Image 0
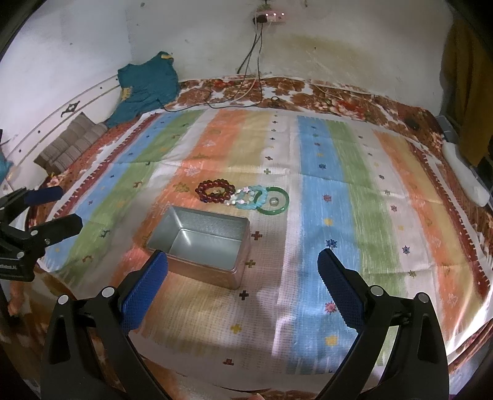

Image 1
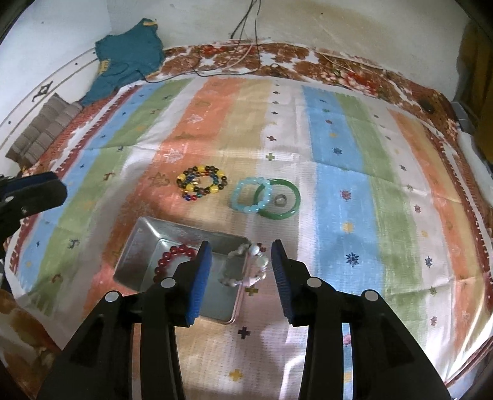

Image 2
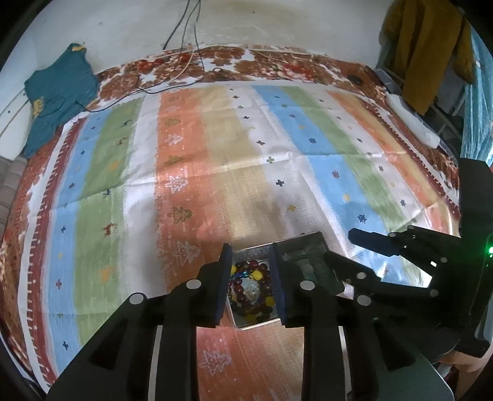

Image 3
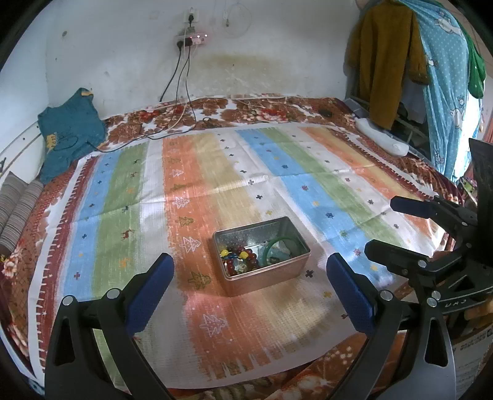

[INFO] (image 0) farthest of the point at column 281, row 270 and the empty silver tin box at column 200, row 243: The empty silver tin box at column 200, row 243.
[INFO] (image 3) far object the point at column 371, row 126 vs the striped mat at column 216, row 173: The point at column 371, row 126.
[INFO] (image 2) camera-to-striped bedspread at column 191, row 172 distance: 14 inches.
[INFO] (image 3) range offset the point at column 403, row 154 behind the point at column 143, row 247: 17 inches.
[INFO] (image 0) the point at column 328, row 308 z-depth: 9 inches.
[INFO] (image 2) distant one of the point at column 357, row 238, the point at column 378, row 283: The point at column 357, row 238.
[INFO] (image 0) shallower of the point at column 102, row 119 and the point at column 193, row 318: The point at column 193, row 318.
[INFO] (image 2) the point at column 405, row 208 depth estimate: 15 inches.
